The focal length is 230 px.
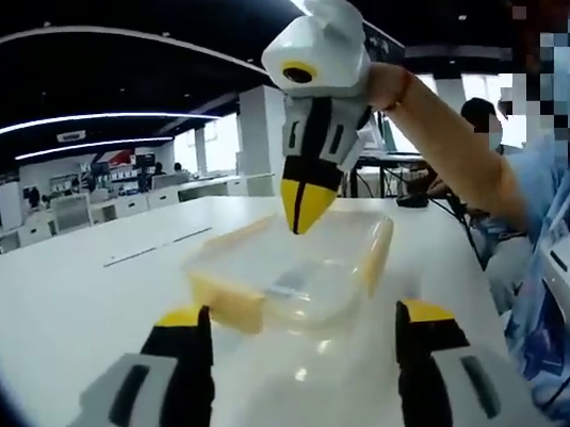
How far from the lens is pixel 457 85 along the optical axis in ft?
9.858

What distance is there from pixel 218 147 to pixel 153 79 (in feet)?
8.781

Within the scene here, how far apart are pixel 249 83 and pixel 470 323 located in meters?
4.838

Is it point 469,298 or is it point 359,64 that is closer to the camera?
point 359,64

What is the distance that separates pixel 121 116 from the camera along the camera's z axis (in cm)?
378.4

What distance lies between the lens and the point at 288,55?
0.421 feet

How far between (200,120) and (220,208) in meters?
5.332

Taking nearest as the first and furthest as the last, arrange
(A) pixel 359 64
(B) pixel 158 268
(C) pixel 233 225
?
(A) pixel 359 64, (B) pixel 158 268, (C) pixel 233 225

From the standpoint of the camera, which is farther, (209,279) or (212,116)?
(212,116)

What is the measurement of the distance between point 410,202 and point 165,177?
13.365 feet

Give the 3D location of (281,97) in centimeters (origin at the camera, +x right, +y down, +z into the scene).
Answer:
(-9.9, -249.1, 439.0)

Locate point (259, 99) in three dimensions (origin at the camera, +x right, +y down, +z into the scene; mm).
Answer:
(-545, -2281, 4101)

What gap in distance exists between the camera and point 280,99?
4.373 metres

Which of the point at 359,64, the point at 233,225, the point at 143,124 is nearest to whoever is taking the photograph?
the point at 359,64

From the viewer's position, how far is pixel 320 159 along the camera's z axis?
17.9 cm

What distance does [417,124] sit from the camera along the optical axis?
0.635 feet

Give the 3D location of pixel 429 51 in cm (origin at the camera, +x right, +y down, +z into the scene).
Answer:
(241.4, -272.6, 245.4)

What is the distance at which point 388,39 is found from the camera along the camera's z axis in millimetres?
805

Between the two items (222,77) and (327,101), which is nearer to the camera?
(327,101)

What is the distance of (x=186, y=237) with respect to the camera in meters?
0.487

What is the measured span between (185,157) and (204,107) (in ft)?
4.769

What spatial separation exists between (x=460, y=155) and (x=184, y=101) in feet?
17.298

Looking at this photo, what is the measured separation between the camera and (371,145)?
0.954 meters
